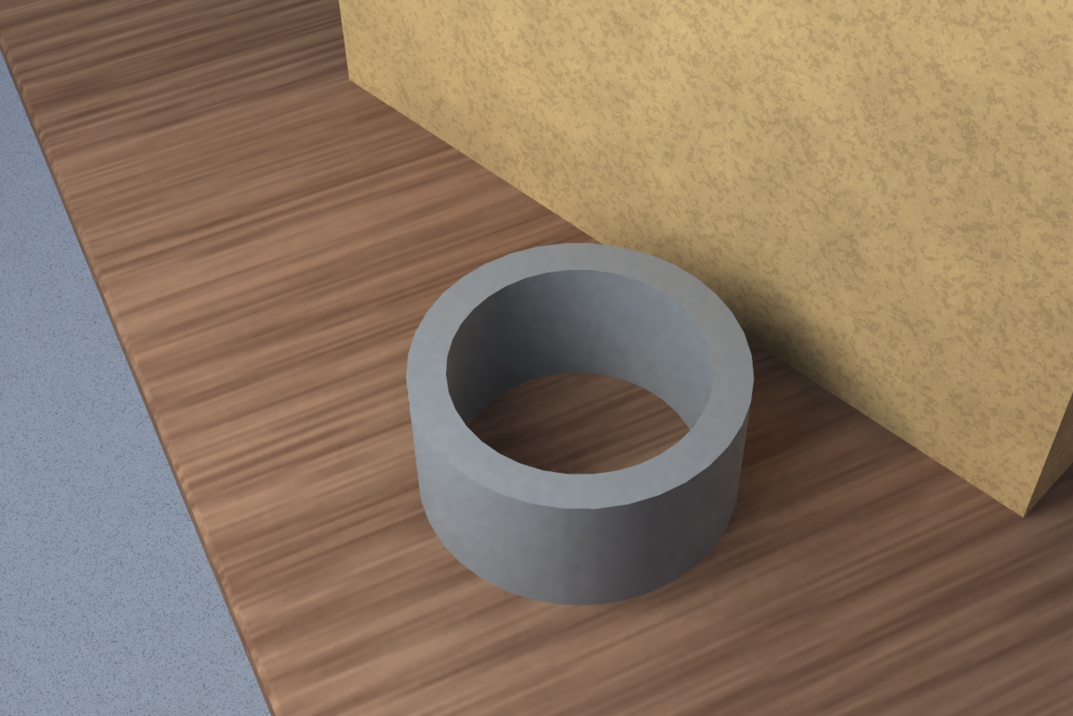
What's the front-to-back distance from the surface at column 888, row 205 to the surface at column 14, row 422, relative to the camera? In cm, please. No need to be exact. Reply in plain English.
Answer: It's 84 cm deeper.
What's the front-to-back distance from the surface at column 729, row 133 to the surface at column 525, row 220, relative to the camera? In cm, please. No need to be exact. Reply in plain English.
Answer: It's 9 cm deeper.
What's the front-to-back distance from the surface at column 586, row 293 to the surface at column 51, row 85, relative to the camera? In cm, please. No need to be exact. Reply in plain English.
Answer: It's 13 cm deeper.
